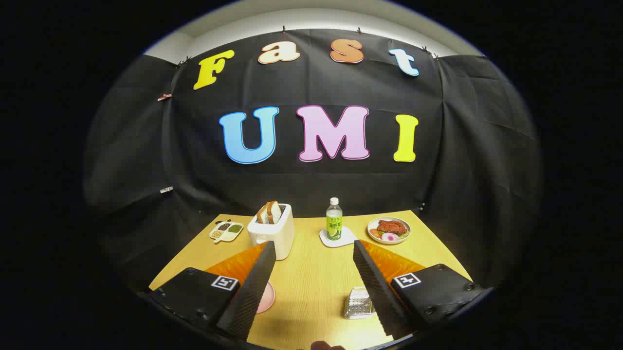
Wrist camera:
Looking through the camera, pixel (394, 206) is about 89.2 cm away.
Looking through the camera, pixel (203, 244) is about 56.5 cm away.
Looking through the camera, pixel (313, 225) is about 77.5 cm away.
Looking through the camera, pixel (385, 165) is about 80.9 cm away.
Looking through the camera, pixel (249, 81) is about 65.5 cm away.
Looking through the camera, pixel (352, 193) is about 85.5 cm away.
Pixel (201, 206) lies at a distance from pixel (203, 244) of about 43.0 cm.
Measured from the camera, pixel (201, 206) is 88.3 cm away.
